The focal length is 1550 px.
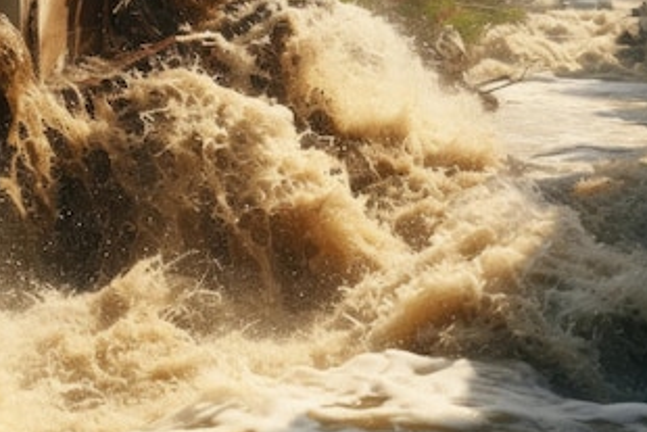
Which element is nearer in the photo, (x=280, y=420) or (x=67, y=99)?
(x=280, y=420)

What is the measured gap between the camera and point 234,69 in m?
13.5

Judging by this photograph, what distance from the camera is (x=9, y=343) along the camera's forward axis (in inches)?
366

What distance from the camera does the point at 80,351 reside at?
31.2 ft

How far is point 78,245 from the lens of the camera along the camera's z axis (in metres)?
11.6

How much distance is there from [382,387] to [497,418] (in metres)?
0.79

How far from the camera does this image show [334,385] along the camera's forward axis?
9170mm

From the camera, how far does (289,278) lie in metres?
11.6

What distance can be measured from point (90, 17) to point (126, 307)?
351cm

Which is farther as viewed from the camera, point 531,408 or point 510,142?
point 510,142

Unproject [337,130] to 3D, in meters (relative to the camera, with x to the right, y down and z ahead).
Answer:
(0.12, -0.76, 13.77)

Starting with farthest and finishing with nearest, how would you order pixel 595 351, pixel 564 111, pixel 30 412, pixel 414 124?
pixel 564 111 > pixel 414 124 > pixel 595 351 > pixel 30 412

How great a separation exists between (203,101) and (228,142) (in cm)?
52

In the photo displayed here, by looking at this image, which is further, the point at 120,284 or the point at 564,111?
the point at 564,111

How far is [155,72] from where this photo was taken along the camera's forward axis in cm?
1283

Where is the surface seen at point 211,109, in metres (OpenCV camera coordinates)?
(-0.90, -0.86, 12.45)

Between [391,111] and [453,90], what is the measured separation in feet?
21.8

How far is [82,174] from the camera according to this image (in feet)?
38.2

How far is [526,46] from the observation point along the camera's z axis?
33.0 meters

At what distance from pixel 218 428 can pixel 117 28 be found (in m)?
6.21

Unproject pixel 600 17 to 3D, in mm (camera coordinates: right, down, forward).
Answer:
(8065, -5780, 44610)

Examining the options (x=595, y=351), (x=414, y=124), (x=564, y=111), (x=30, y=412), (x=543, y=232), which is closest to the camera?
(x=30, y=412)

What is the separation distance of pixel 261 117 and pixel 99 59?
1559 millimetres
